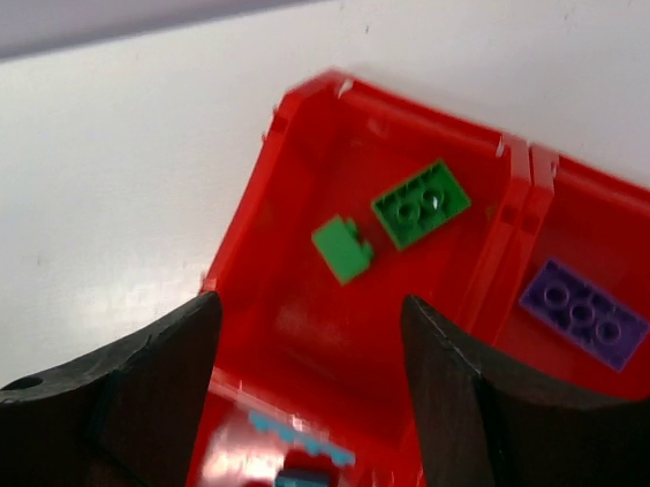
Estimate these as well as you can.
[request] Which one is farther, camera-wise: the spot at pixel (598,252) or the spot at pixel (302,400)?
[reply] The spot at pixel (598,252)
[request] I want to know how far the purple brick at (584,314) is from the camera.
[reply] Approximately 24.2 centimeters
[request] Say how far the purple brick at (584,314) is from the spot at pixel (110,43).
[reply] Approximately 34.3 centimeters
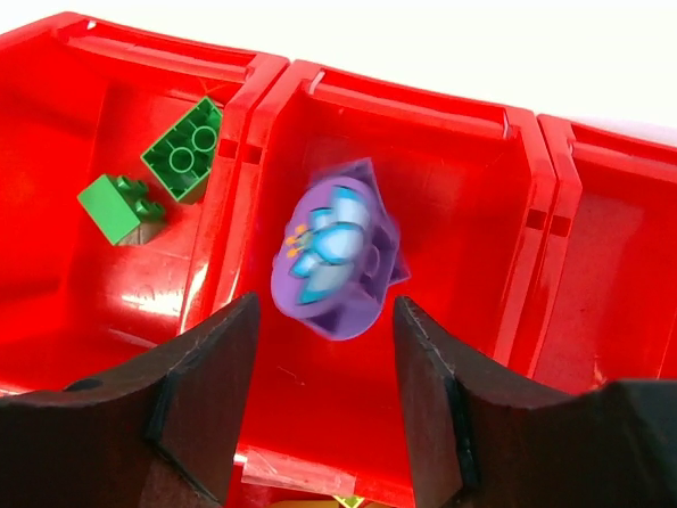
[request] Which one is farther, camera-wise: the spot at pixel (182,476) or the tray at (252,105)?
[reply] The tray at (252,105)
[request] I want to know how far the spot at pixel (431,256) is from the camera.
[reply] Approximately 24.6 centimeters
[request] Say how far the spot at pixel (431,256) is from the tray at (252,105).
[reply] Approximately 12.6 centimeters
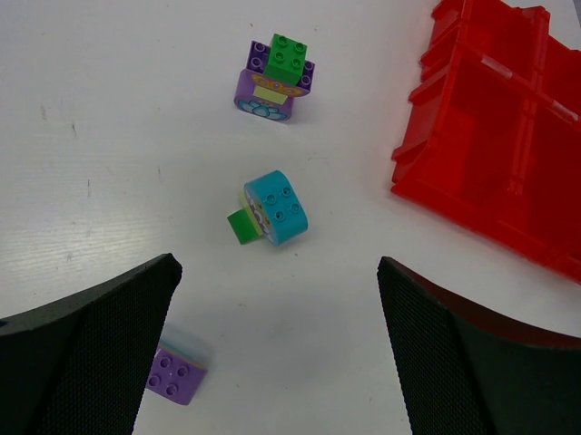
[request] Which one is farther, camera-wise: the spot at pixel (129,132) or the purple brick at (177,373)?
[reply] The spot at pixel (129,132)
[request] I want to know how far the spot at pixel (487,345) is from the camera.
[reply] Approximately 7.1 centimeters
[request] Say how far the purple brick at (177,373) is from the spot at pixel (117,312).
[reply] Approximately 22.0 centimeters
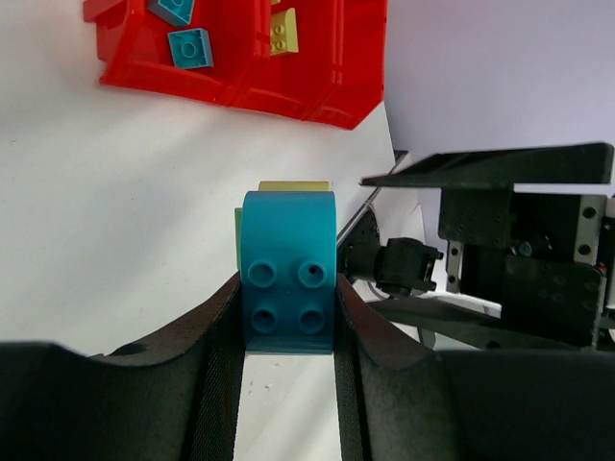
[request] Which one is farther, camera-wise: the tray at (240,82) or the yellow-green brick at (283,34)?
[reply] The yellow-green brick
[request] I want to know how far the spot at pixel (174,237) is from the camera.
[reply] Approximately 37.6 centimeters
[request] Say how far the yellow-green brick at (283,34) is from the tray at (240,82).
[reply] Approximately 11.4 centimeters
